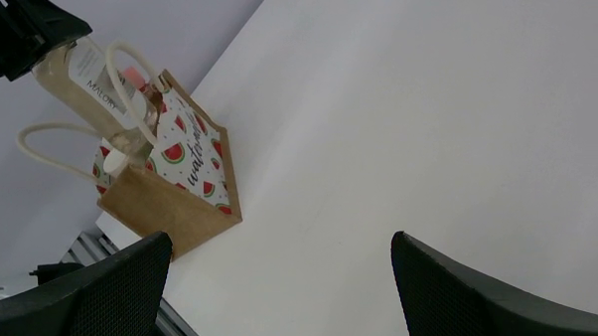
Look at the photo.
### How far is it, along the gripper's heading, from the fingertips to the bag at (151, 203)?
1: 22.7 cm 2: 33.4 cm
1

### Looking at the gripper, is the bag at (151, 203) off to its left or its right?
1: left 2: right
1

